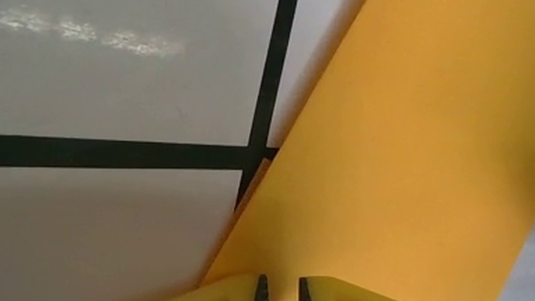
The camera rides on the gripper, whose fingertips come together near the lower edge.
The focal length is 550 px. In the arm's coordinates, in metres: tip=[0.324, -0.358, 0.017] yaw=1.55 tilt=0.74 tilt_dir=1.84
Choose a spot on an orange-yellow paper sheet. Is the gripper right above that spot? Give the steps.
Orange-yellow paper sheet: pixel (407, 183)
Going straight down, the gripper lands at: (263, 286)
Error right in the image ≈ 0.040 m
Error up in the image ≈ 0.009 m
Image right, in the arm's axes = (cos(yaw), sin(yaw)) = (cos(1.55), sin(1.55)) = (0.021, 1.000)
Image up, in the arm's axes = (-sin(yaw), cos(yaw)) = (-1.000, 0.021)
Move = error right * image right + error up * image up = 0.040 * (0.021, 1.000) + 0.009 * (-1.000, 0.021) = (-0.008, 0.040) m
Target = tip + move = (0.324, -0.358) + (-0.008, 0.040) = (0.316, -0.318) m
Distance to move = sqrt((-0.008)^2 + 0.040^2) = 0.041 m
Lined up (within 0.02 m)? 0.041 >= 0.02, so no
